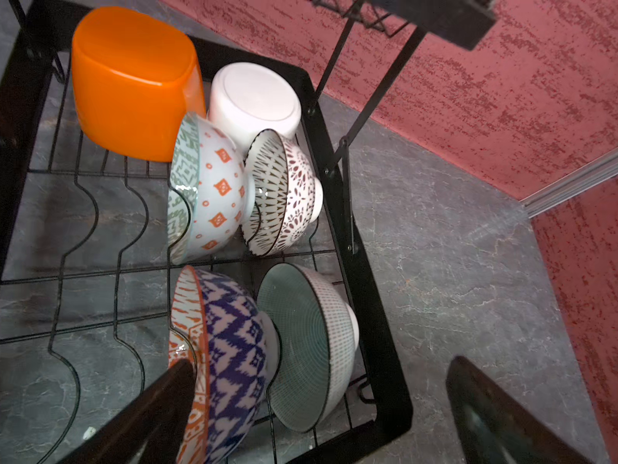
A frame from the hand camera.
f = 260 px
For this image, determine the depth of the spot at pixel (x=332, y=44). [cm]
43.9 centimetres

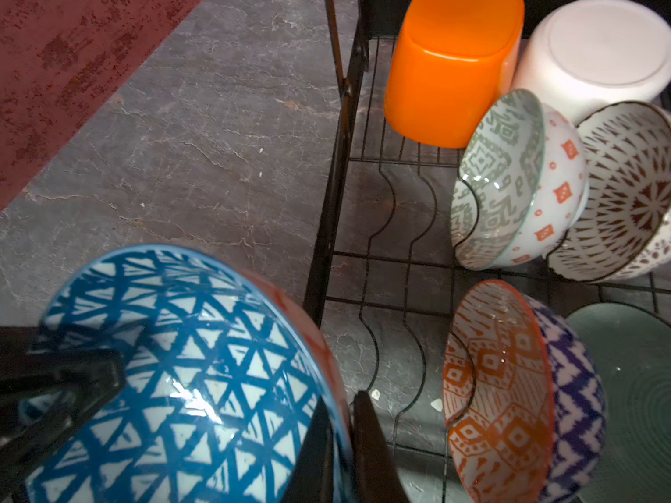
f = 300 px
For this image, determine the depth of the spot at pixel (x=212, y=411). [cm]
13.2 centimetres

